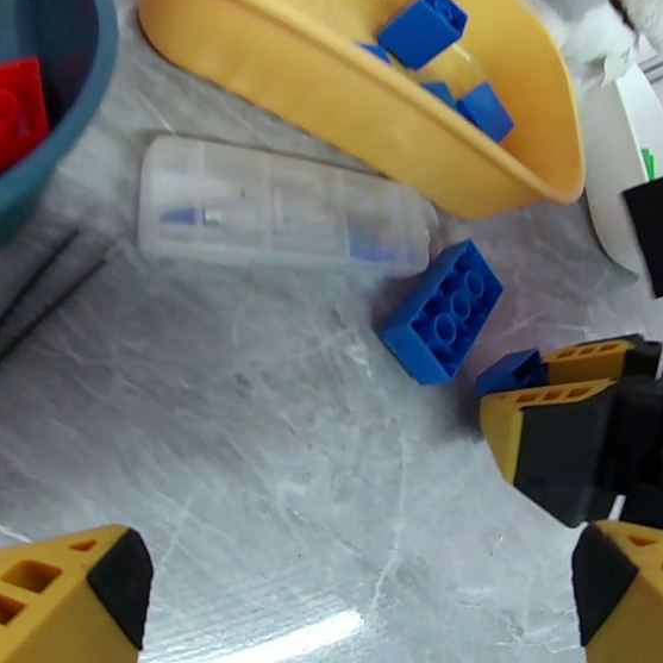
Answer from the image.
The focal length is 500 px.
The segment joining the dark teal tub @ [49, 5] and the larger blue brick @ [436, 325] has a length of 8.1 inches.
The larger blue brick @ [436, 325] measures 1.4 inches across.
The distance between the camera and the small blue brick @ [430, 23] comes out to 9.1 inches.
